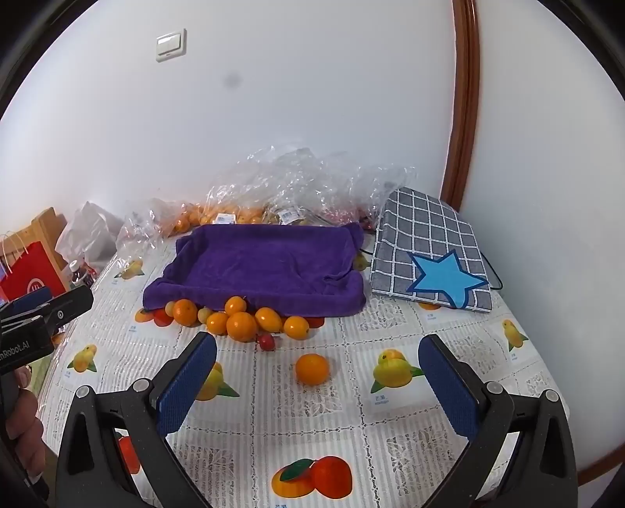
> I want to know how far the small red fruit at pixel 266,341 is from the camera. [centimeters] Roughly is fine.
30 centimeters
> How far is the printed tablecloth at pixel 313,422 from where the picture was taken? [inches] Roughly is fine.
9 inches
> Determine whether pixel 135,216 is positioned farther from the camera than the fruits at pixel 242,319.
yes
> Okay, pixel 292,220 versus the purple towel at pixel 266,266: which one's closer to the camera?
the purple towel at pixel 266,266
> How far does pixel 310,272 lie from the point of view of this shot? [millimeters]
433 millimeters
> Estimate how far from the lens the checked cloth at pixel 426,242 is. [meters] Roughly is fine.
0.47 meters
